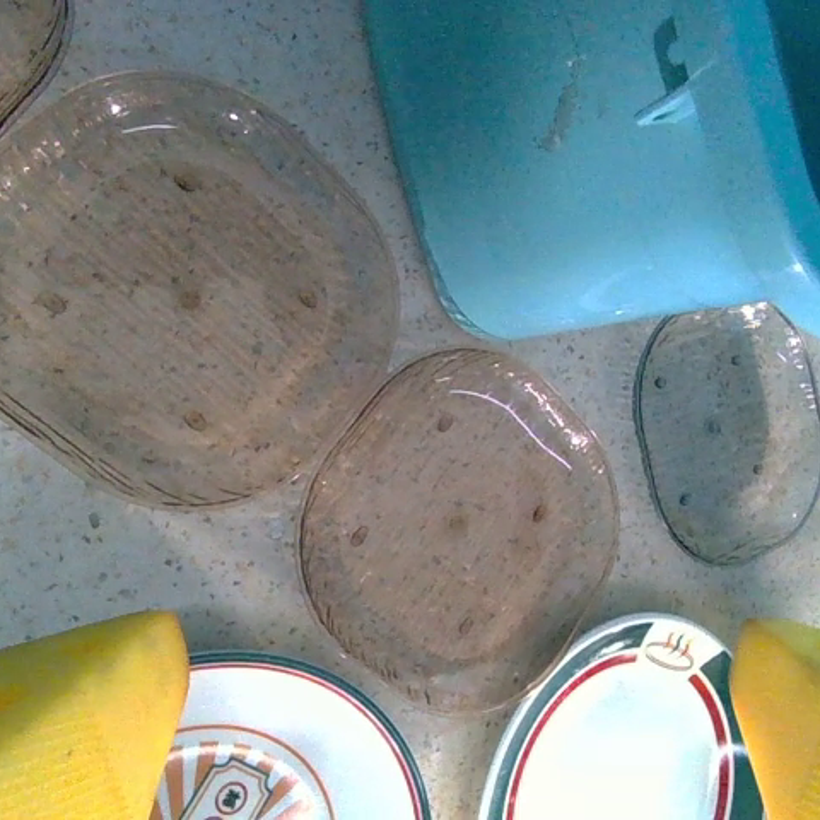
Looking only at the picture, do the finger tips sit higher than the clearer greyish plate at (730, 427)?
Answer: No.
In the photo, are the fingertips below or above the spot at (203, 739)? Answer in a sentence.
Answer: The fingertips appear above the spot at (203, 739) in the photo.
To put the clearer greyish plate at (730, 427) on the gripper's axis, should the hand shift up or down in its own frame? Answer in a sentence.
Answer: In the gripper's frame, pointing straight at the clearer greyish plate at (730, 427) requires the gripper to move down.
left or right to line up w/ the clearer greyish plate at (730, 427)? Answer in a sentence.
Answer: To grasp the clearer greyish plate at (730, 427), the jaws have to slide right.
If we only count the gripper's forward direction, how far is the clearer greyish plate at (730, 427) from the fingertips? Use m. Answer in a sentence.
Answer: Counting only the direction the gripper points, the clearer greyish plate at (730, 427) is ahead of the jaw tips by 0.272 metres.
